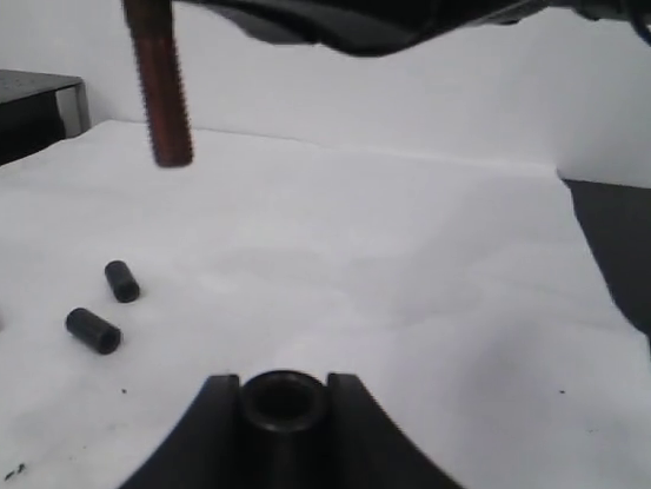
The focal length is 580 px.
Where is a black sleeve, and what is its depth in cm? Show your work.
Position in the image: (283, 471)
Edges: (241, 465), (326, 465)
Size in pixels = 326 - 241 = 85 px
Physical size: about 1.5 cm
Depth = focal length * physical size / size in pixels = 580 * 1.5 / 85 = 10.2 cm
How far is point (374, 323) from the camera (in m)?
0.382
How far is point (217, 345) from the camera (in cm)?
35.5
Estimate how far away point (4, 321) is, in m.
0.374
